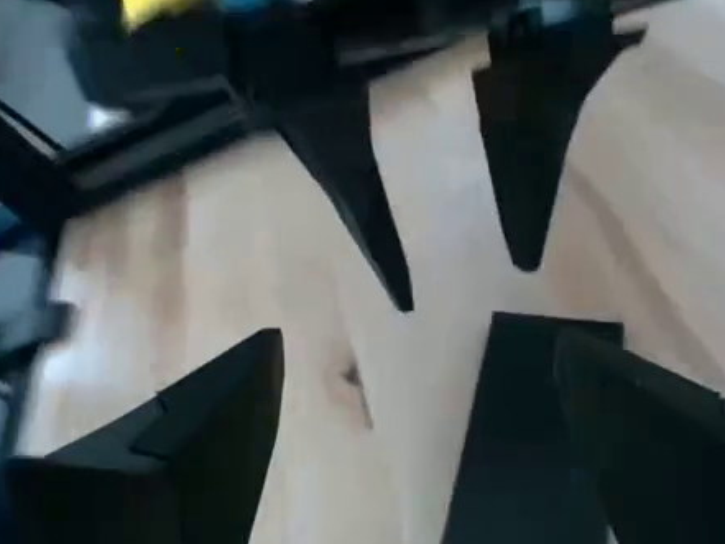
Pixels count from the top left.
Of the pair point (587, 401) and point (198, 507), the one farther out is point (587, 401).
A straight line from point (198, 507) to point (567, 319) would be 18.0 cm long.
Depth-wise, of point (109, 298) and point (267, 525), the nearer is point (267, 525).
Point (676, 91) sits 26.2 cm from the camera.
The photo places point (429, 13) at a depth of 14.8 cm.
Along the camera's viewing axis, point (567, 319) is 21.2 cm out.
